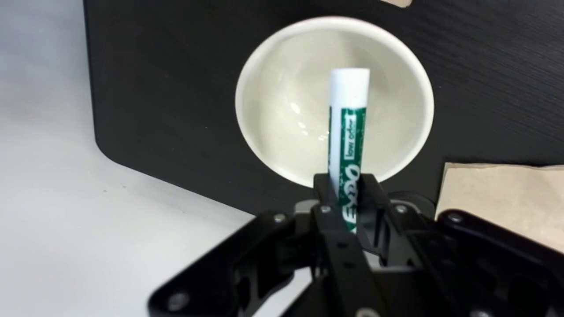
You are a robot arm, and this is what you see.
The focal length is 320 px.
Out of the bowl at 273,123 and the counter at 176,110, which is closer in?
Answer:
The closer one is the bowl.
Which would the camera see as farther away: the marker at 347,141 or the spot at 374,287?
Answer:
Farther: the marker at 347,141
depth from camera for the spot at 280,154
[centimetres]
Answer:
It's 23.9 centimetres away.
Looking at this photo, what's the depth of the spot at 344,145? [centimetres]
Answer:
15.2 centimetres from the camera.
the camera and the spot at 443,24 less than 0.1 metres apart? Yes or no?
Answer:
No.
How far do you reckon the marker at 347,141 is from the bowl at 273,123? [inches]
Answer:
It comes to 3.9 inches.
